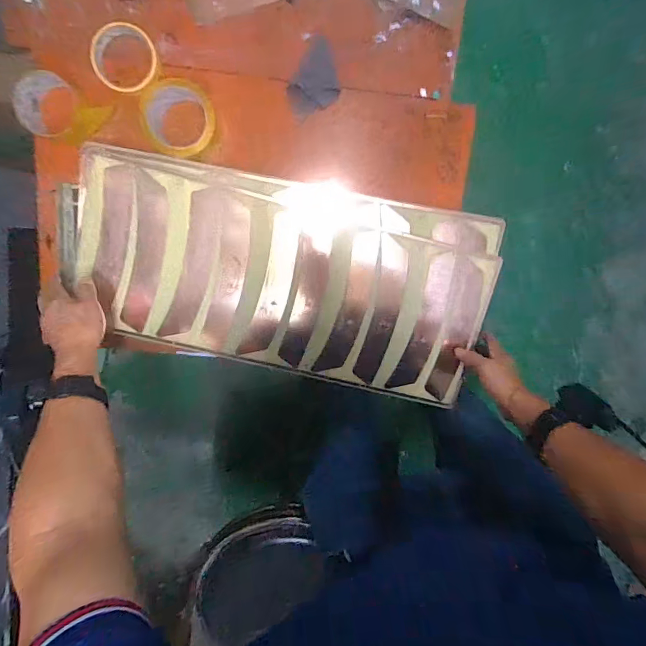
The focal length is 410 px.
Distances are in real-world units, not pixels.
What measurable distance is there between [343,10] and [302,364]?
1.703 ft

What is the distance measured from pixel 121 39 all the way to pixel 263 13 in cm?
20.5

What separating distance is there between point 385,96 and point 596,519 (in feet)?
2.00

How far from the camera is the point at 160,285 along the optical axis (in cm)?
62.4

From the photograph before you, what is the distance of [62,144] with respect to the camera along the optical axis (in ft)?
1.96

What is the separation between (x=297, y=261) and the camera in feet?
2.05

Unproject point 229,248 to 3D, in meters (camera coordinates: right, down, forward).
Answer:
(-0.141, -0.112, 0.621)

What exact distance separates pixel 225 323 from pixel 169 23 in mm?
438

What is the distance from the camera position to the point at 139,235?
606 millimetres

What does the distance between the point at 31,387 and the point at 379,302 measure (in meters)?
0.57

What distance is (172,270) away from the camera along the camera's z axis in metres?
0.62

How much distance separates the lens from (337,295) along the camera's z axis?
63.9 cm

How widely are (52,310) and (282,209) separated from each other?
335 millimetres

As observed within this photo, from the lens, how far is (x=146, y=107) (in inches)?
21.93

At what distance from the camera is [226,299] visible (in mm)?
635

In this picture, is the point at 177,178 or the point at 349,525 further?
the point at 349,525

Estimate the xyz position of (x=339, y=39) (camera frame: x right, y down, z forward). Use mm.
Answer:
(24, -410, 598)

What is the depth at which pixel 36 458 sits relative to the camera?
0.41 m

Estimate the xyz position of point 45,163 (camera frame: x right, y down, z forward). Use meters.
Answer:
(-0.405, -0.232, 0.602)
